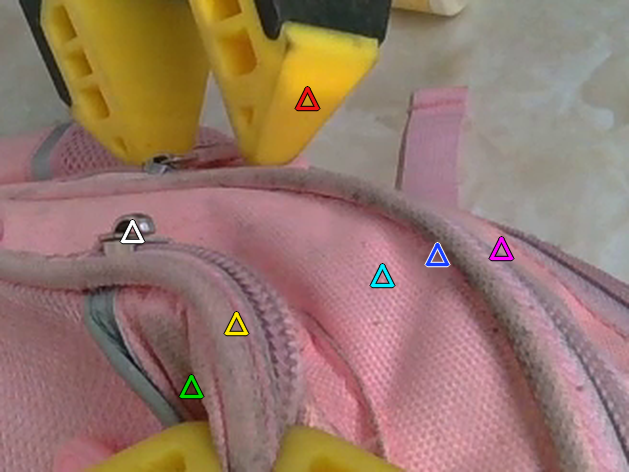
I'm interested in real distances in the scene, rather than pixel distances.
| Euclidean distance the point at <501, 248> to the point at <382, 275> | 1.9 centimetres |
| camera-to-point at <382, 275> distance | 12.1 centimetres |
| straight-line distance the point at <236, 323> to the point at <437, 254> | 3.9 centimetres |
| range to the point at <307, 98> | 17.3 centimetres |
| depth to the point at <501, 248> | 12.1 centimetres |
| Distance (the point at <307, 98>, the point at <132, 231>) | 6.1 centimetres |
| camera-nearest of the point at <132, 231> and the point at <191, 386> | the point at <191, 386> |
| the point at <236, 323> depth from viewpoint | 9.6 centimetres |
